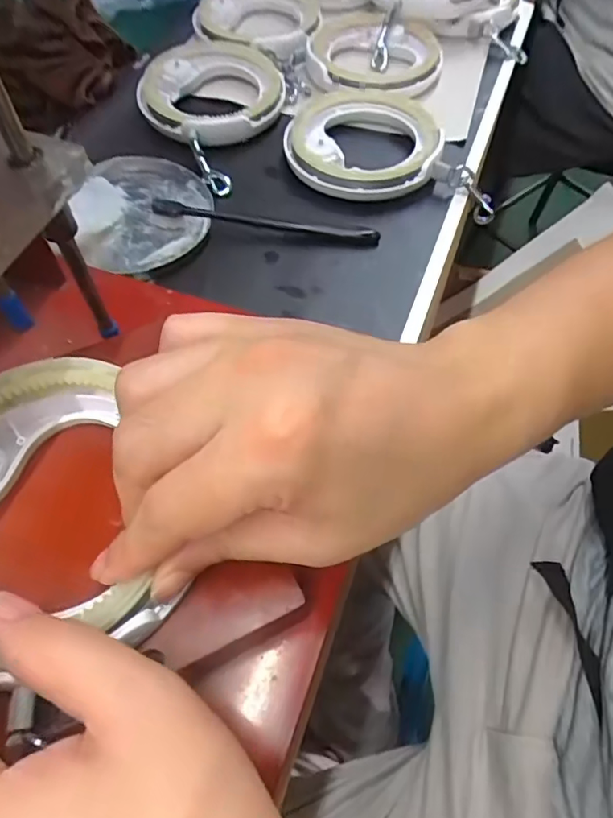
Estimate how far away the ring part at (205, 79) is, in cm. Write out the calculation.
Edges: (136, 93), (285, 93)
Real size across the view ≈ 13.9 cm
Size in pixels = 285 − 136 = 149 px
Focal length ≈ 540 px
Depth = focal length × real size / size in pixels = 540 × 13.9 / 149 = 50.4 cm
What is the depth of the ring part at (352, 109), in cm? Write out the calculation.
Edges: (283, 145), (444, 145)
Real size across the view ≈ 14.0 cm
Size in pixels = 444 − 283 = 161 px
Depth = focal length × real size / size in pixels = 540 × 14.0 / 161 = 47.0 cm
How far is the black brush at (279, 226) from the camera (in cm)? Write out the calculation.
Edges: (151, 206), (379, 239)
Real size across the view ≈ 17.8 cm
Size in pixels = √((379 − 151)² + (239 − 206)²) = 230 px
Depth = focal length × real size / size in pixels = 540 × 17.8 / 230 = 41.8 cm
